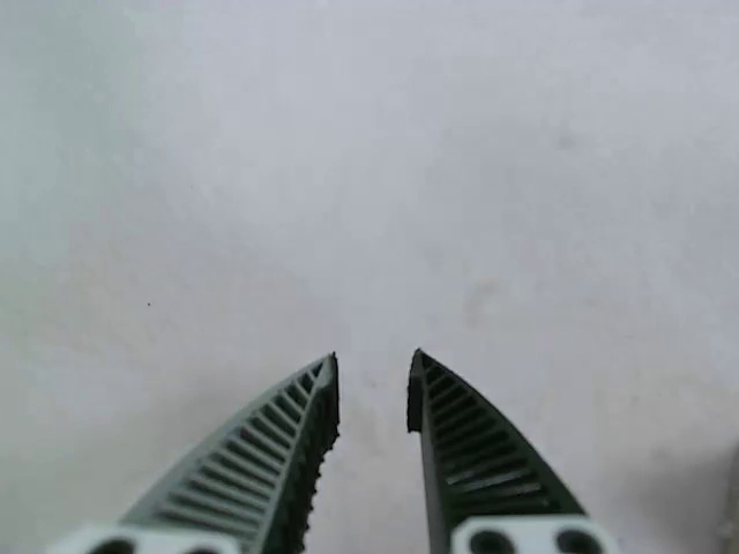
Range to pixel (281, 488)? Answer in a sentence. It's 3.4 inches away.
Depth reading at pixel (209, 40)? Tell me briefly. About 6.7 inches.
Depth to pixel (204, 151), please. Tell me briefly. Looks like 6.6 inches.
what depth is pixel (446, 178) at
Answer in a sentence. I'd estimate 6.9 inches.
Please estimate how far pixel (431, 217) lies from pixel (281, 488). Tell me briefly. Best guess: 4.2 inches.
How far is pixel (431, 217) from me, looking through this camera? Tell me briefly. 6.8 inches or so.
Guess how far pixel (71, 162) is from the lens. Tell me briefly. About 6.5 inches from the camera.
Tell me if pixel (691, 257) is nearer to the camera than 4 inches. No
